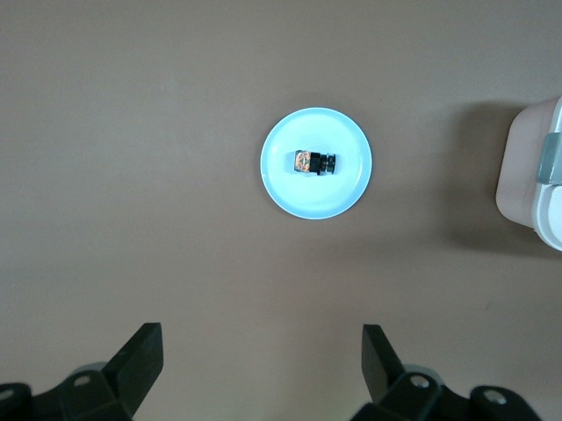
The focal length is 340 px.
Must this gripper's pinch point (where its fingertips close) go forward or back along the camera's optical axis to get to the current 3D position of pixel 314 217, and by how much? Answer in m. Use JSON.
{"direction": "forward", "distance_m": 0.420}

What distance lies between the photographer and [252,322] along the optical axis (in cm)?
63.5

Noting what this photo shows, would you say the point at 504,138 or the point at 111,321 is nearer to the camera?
the point at 504,138

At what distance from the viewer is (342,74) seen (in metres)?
0.56

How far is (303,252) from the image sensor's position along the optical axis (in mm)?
613

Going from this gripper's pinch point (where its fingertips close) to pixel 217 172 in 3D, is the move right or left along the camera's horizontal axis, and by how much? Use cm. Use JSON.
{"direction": "left", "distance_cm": 10.5}

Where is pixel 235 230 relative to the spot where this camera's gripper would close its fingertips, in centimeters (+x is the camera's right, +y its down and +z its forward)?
(-7.5, -3.4, 44.5)

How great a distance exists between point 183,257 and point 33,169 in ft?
1.01

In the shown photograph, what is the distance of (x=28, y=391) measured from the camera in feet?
0.33

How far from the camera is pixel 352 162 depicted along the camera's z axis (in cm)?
57.9

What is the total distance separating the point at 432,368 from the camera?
0.64 meters

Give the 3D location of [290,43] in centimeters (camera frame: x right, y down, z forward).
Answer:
(1.1, -28.2, 55.8)

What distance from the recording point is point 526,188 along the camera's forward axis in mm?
485

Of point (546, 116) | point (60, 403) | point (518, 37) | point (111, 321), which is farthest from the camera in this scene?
point (111, 321)

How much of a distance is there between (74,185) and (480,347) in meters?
0.80

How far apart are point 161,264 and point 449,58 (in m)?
0.61

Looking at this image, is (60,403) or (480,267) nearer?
(60,403)

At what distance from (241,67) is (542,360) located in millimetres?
764

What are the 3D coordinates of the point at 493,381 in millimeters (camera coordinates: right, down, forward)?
(400, 319, 644)

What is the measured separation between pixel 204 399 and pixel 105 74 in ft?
2.05

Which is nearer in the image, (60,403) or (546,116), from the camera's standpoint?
(60,403)

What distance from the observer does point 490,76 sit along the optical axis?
0.56m

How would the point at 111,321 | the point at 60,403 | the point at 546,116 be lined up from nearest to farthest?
the point at 60,403 < the point at 546,116 < the point at 111,321

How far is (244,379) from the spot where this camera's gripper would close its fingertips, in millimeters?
557

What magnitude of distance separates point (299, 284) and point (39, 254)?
0.48m

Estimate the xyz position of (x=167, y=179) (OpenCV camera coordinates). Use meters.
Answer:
(-0.205, -0.061, 0.597)

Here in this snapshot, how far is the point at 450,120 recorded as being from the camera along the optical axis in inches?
22.48
